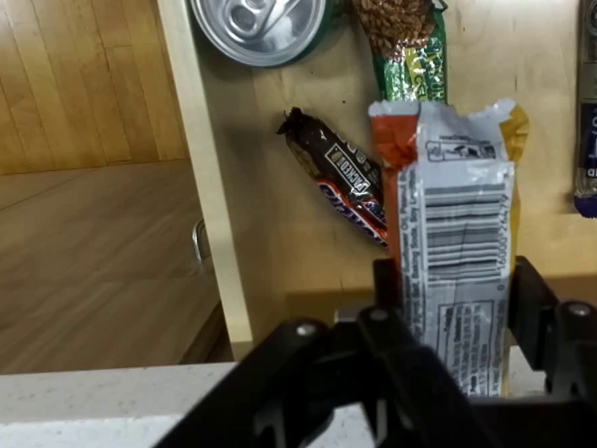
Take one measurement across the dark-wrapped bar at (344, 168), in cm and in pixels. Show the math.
Physical size: about 3.5 cm
Opposite edges: (325, 195), (360, 149)
Apparent size = sqrt((360 - 325)^2 + (195 - 149)^2) = 58 px
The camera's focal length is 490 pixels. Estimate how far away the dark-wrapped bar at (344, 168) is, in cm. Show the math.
Depth = focal length * physical size / apparent size = 490 * 3.5 / 58 = 29.6 cm
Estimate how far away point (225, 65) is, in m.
0.253
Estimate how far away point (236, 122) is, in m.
0.266
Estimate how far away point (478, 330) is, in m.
0.156
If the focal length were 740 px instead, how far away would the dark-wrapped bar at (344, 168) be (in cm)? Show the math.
Depth = focal length * physical size / apparent size = 740 * 3.5 / 58 = 44.7 cm
